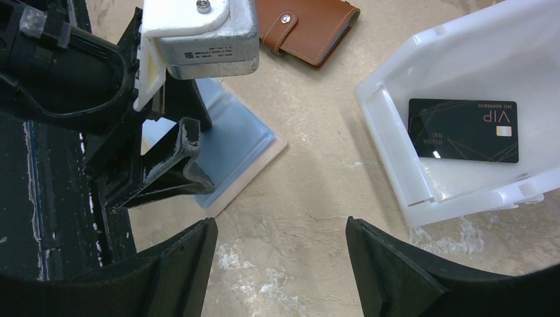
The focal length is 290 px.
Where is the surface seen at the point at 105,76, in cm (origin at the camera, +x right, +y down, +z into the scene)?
(-9.6, -4.6, 15.2)

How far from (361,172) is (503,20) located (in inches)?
5.70

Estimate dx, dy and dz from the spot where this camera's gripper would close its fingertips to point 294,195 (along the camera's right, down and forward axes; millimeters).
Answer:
(11, 4, 113)

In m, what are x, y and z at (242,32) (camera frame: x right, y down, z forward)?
(-0.017, -0.051, 0.112)

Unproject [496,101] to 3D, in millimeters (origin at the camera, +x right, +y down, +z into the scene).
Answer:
(180, -52, 242)

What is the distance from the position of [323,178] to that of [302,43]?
0.428 ft

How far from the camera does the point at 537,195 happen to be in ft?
0.52

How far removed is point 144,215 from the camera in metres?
0.28

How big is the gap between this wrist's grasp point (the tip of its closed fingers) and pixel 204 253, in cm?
4.3

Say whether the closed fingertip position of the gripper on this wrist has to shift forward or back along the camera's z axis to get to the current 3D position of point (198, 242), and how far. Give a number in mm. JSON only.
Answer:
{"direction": "back", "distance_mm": 31}

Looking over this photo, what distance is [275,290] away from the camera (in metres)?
0.24

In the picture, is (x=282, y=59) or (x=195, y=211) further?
(x=282, y=59)

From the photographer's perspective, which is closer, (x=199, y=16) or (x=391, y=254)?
(x=391, y=254)

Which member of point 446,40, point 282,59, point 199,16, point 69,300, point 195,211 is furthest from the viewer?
point 282,59

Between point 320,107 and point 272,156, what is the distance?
67 millimetres

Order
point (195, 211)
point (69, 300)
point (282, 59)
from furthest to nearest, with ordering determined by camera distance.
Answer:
1. point (282, 59)
2. point (195, 211)
3. point (69, 300)

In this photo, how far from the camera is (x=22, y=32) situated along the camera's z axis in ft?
0.42

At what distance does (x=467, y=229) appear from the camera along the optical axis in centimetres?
22.9

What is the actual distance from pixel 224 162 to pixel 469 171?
0.707ft

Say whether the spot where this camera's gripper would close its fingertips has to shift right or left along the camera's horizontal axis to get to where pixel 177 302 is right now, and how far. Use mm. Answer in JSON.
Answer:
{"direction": "left", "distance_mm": 34}

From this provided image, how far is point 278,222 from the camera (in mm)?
258

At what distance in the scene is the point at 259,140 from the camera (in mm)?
272

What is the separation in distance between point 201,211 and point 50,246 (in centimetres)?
16.6

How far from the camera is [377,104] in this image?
0.736ft

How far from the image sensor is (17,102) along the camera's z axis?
13.6 centimetres

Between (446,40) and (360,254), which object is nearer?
(360,254)

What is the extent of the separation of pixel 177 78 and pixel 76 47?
63 millimetres
